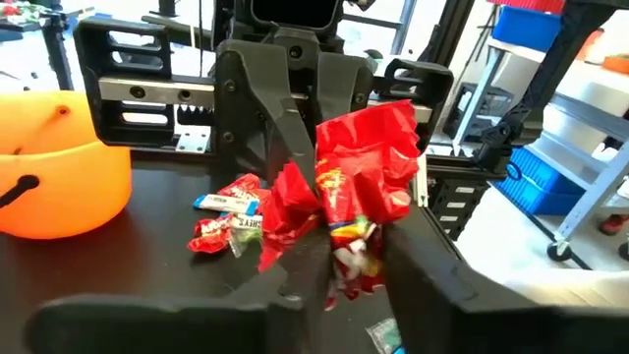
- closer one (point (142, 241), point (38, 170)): point (38, 170)
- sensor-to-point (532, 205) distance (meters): 2.24
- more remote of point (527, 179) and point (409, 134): point (527, 179)
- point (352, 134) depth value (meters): 0.11
